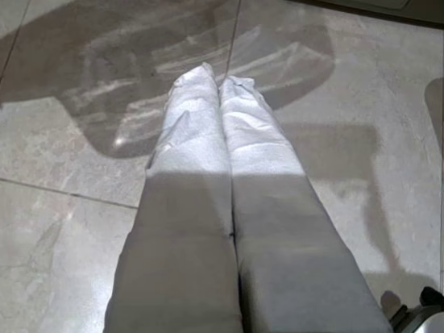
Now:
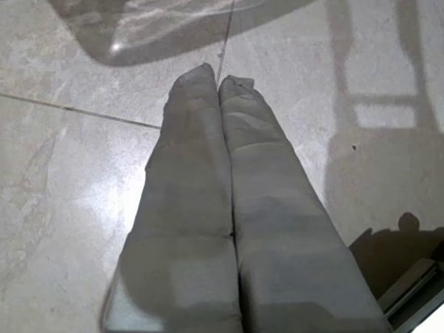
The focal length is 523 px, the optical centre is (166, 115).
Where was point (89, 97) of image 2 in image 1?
[94, 185]
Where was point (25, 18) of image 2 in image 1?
[40, 116]
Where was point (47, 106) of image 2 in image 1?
[55, 193]
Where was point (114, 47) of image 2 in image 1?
[117, 141]
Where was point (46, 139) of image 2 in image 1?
[53, 222]
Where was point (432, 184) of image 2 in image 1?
[408, 263]
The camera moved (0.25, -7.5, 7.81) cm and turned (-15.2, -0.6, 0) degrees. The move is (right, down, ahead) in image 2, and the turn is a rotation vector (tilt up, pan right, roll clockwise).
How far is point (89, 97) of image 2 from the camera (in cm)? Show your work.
Same point in image 1: (94, 185)
Lens distortion: small
With the camera's turn undone = (94, 185) rotated by (15.2, 0.6, 0) degrees = (100, 45)
Disparity in y = 45 − 97 = -52 px
Pixels from centre = 45 − 115 = -70 px
Depth = (focal length × move down − pixels from centre × move ahead) / disparity = (523 × (-7.5) − (-70) × 7.81) / (-52) = (-3922.5 − (-546.7)) / (-52) = -3375.8 / (-52) = 64.9 cm
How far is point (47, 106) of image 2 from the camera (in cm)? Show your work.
Same point in image 1: (55, 193)
Lens distortion: small
With the camera's turn undone = (55, 193) rotated by (15.2, 0.6, 0) degrees = (61, 53)
Disparity in y = 53 − 106 = -53 px
Pixels from centre = 53 − 115 = -62 px
Depth = (focal length × move down − pixels from centre × move ahead) / disparity = (523 × (-7.5) − (-62) × 7.81) / (-53) = (-3922.5 − (-484.22)) / (-53) = -3438.28 / (-53) = 64.9 cm
